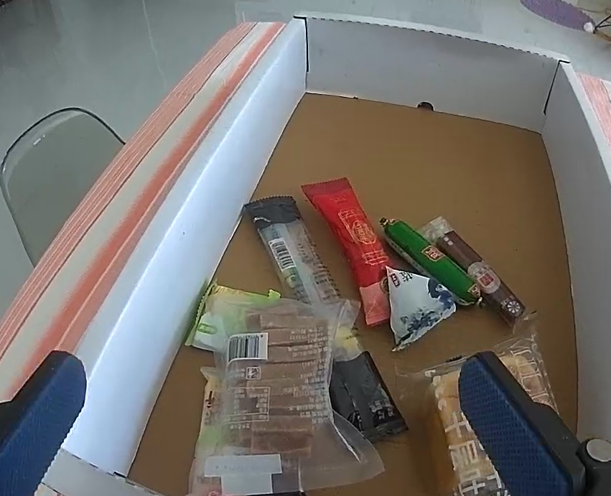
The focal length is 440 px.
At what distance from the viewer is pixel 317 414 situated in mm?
230

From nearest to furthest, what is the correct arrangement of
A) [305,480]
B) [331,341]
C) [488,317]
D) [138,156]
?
[305,480], [331,341], [488,317], [138,156]

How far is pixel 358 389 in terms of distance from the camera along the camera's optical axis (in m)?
0.266

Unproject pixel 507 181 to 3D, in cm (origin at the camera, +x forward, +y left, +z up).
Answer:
(39.1, -19.5, 6.2)

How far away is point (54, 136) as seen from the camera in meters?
0.671

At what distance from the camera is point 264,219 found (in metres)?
0.353

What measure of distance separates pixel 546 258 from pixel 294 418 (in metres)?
0.249

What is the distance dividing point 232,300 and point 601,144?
1.032 ft

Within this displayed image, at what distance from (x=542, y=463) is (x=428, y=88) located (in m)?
0.448

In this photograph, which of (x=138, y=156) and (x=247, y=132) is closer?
(x=247, y=132)

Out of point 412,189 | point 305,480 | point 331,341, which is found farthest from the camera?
point 412,189

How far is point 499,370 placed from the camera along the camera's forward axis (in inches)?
3.69

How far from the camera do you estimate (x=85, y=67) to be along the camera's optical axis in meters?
1.709

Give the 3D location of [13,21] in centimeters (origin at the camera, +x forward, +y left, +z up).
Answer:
(227.2, 200.0, 156.0)

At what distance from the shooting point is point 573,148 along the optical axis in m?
0.346

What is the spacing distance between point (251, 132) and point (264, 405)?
0.209 m

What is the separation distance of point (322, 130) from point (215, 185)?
175 millimetres

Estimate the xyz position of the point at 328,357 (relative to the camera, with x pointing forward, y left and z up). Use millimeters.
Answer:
(254, -14, -64)

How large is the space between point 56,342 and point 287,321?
0.176m

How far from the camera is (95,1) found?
2.280 m

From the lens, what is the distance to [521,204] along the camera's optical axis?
0.372m

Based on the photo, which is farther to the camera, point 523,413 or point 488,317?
point 488,317
